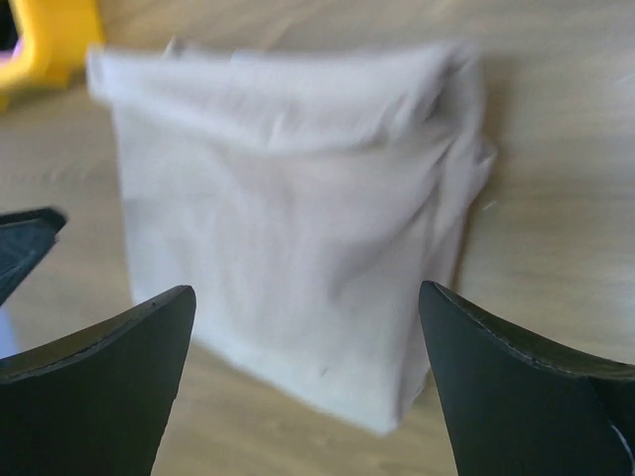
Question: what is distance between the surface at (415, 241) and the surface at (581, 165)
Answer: It's about 80 mm.

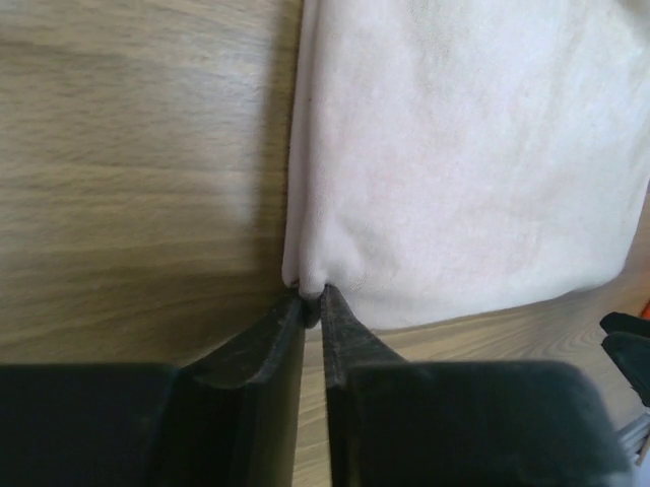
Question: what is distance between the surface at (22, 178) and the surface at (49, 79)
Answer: It's about 24 mm.

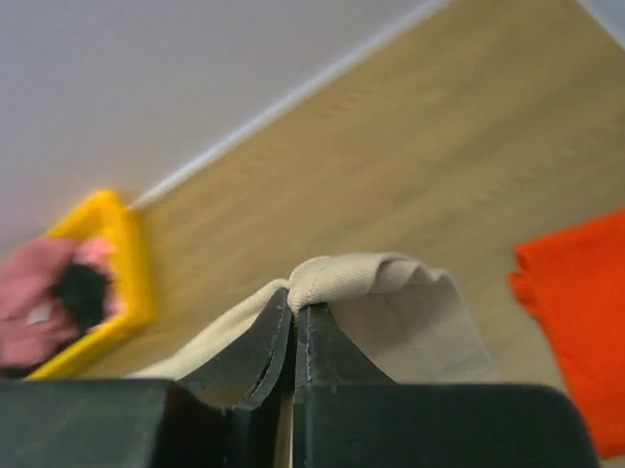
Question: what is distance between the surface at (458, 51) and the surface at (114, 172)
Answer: It's about 545 mm.

